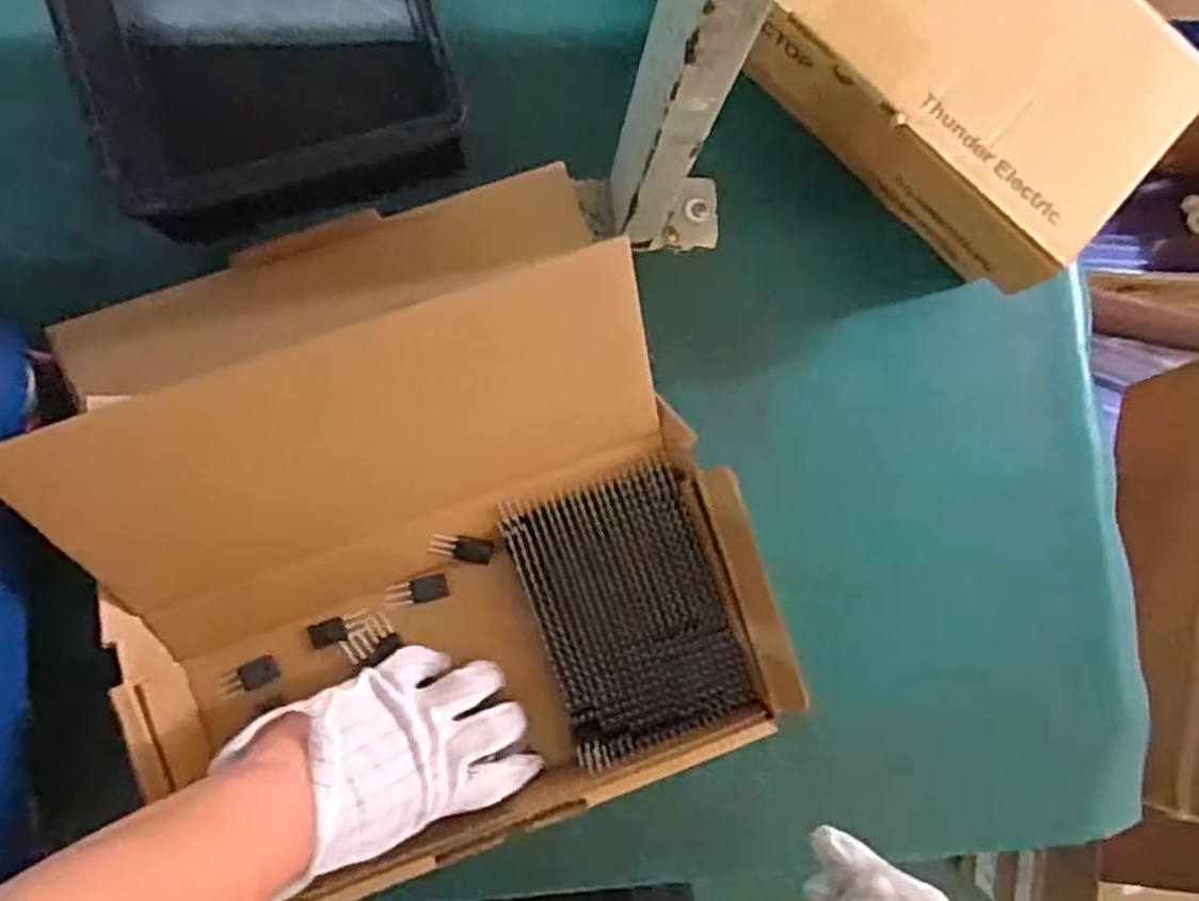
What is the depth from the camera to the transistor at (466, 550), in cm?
51.1
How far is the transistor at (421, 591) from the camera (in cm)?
51.3
